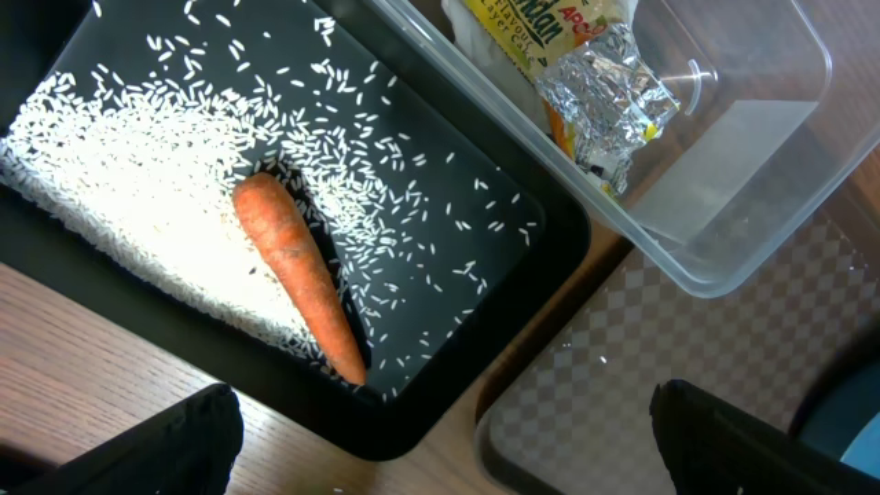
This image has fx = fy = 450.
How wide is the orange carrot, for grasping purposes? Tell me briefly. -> The orange carrot has a width of 2.4 centimeters.
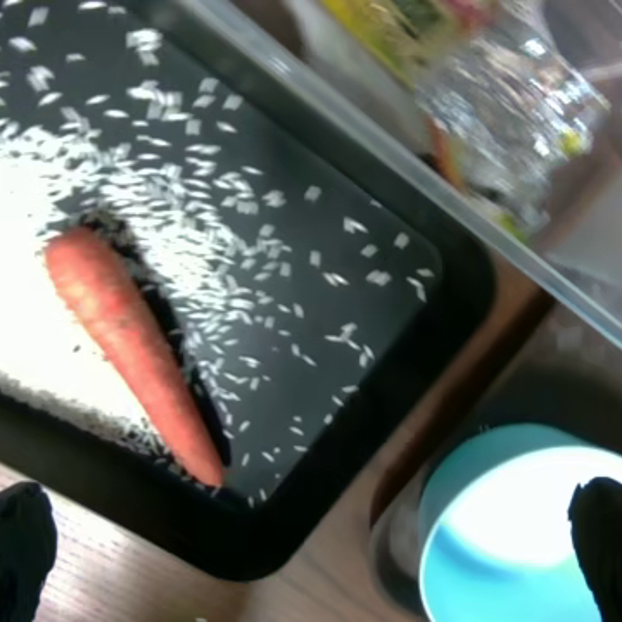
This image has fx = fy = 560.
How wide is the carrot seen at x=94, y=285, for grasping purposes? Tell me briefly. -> The carrot seen at x=94, y=285 has a width of 2.3 centimeters.
